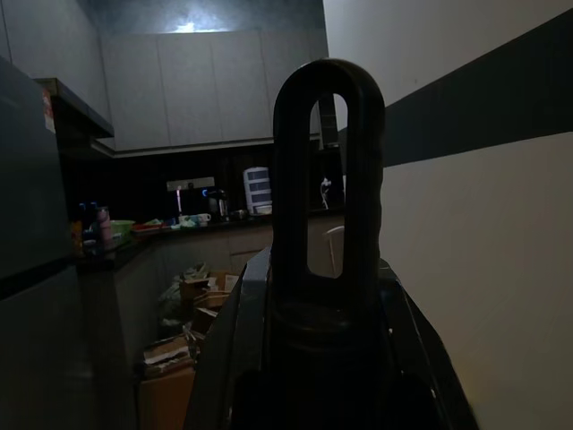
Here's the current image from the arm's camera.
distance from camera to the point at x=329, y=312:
7.5 centimetres
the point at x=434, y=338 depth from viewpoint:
7.1 centimetres
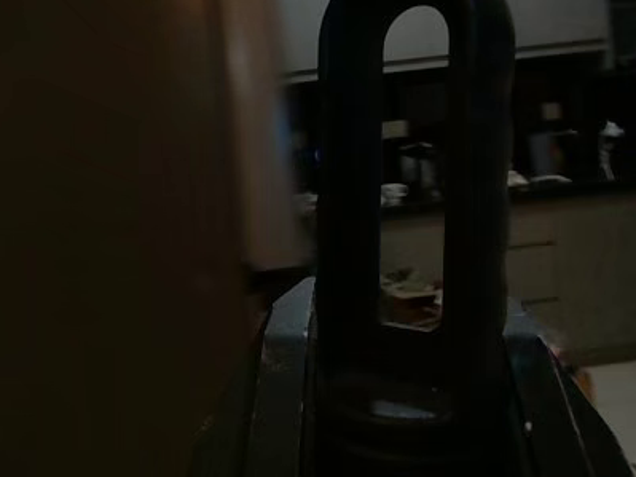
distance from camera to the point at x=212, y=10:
57.7 centimetres
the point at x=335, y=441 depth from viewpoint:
7.5 centimetres
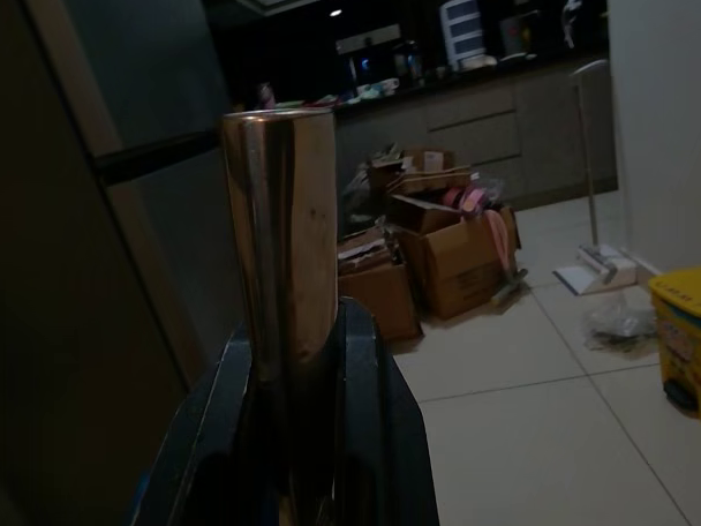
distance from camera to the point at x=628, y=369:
108.4 centimetres
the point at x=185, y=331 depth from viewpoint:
66.4 centimetres
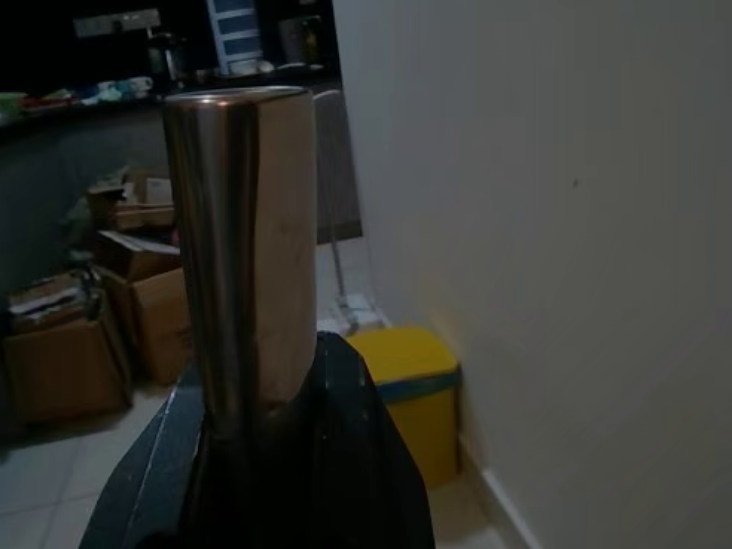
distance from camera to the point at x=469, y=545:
96.1 centimetres
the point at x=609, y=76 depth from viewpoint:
51.8 centimetres
